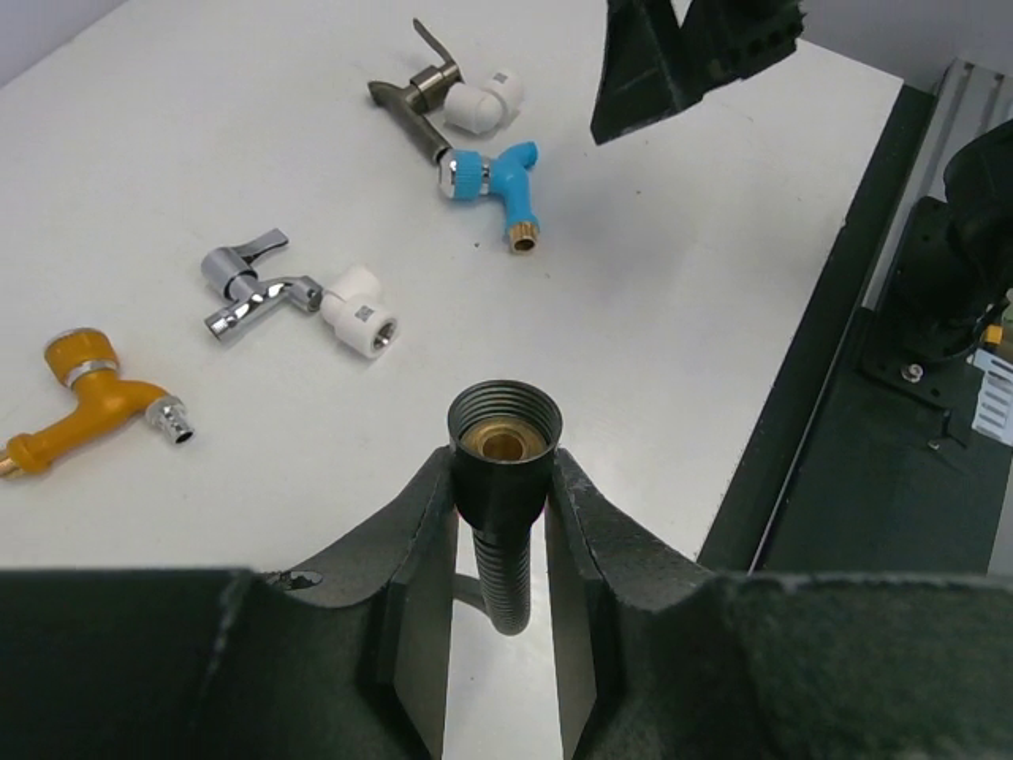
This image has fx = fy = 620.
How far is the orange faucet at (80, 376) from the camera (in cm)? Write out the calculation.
Physical span ≈ 7.0 cm
Edges: (71, 333), (93, 437)
Span in pixels = √((93 - 71)² + (437 - 333)²) = 106 px
Distance = focal length × physical span / span in pixels = 620 × 7.0 / 106 = 40.9 cm
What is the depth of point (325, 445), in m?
0.420
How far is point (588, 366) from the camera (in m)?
0.456
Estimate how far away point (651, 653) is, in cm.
4.8
